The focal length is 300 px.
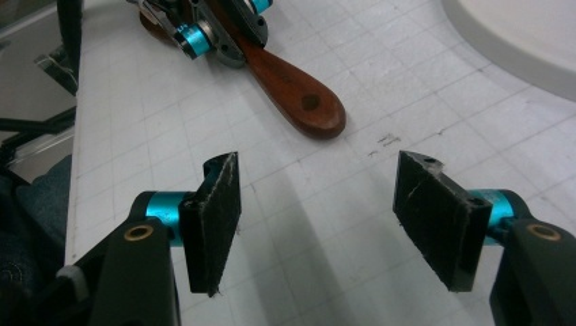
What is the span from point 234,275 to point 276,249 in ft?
0.064

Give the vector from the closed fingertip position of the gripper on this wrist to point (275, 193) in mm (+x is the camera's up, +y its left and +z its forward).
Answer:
(-7, 15, 19)

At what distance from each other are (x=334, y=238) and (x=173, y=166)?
0.305 feet

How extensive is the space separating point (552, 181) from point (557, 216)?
0.013m

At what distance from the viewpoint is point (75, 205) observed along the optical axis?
6.31 inches

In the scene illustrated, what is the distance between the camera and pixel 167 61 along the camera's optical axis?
0.208 metres

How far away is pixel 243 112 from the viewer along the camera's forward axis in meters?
0.163

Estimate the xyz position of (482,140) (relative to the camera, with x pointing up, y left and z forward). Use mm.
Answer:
(9, -79, 118)

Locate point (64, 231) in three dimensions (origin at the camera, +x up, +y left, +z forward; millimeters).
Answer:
(-56, 181, 237)

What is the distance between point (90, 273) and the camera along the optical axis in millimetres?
64

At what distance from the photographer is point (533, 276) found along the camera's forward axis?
52mm

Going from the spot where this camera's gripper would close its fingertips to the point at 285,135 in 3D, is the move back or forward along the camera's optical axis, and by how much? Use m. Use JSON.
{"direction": "forward", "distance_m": 0.034}

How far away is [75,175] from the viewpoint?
6.81 inches

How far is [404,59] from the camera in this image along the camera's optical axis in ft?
0.499

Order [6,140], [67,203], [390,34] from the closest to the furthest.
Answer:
[390,34] → [67,203] → [6,140]

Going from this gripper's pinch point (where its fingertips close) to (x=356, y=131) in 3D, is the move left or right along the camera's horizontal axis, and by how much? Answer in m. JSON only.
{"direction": "right", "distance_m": 0.023}

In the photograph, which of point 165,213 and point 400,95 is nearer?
point 165,213

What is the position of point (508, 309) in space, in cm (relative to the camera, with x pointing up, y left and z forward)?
(-3.1, -4.6, 6.1)

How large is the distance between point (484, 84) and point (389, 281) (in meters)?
0.097

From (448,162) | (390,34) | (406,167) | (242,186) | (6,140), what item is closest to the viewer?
(406,167)

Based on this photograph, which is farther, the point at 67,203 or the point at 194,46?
the point at 67,203

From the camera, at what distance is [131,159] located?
0.167 metres

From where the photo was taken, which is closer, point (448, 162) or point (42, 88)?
point (448, 162)

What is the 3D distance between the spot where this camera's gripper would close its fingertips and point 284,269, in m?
0.036

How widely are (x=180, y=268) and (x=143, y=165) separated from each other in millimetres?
77

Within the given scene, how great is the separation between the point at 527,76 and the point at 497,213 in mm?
91

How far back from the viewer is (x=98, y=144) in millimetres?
182
